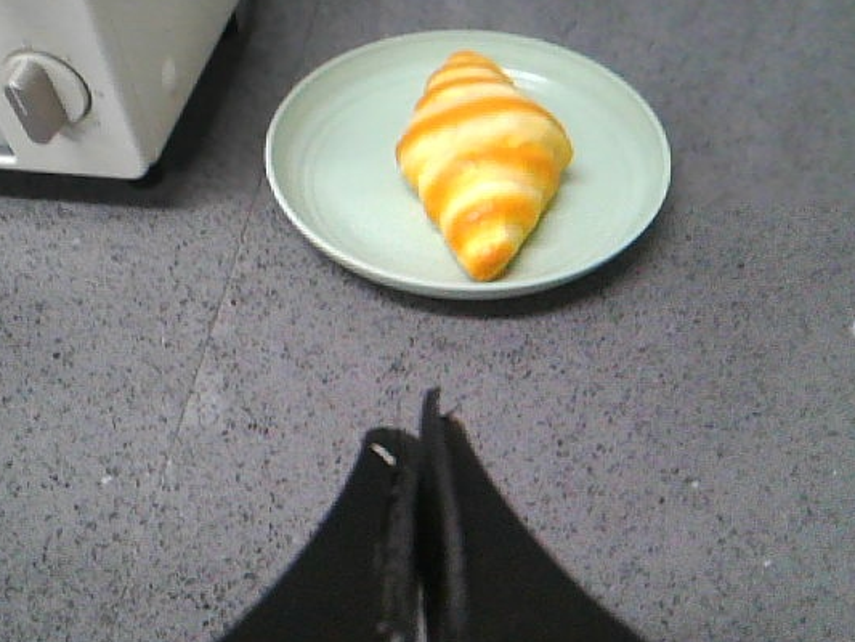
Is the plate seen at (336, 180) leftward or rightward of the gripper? To reach the plate seen at (336, 180), the hand has to go left.
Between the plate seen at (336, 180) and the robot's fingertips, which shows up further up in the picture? In the picture, the plate seen at (336, 180) appears further up.
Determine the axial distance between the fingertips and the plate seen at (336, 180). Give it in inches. The axial distance from the jaws to the plate seen at (336, 180) is 11.6 in.
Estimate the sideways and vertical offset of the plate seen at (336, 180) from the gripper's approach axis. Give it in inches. To center the plate seen at (336, 180) on the tool axis, the gripper moves 1.5 in to the left and 1.1 in down.
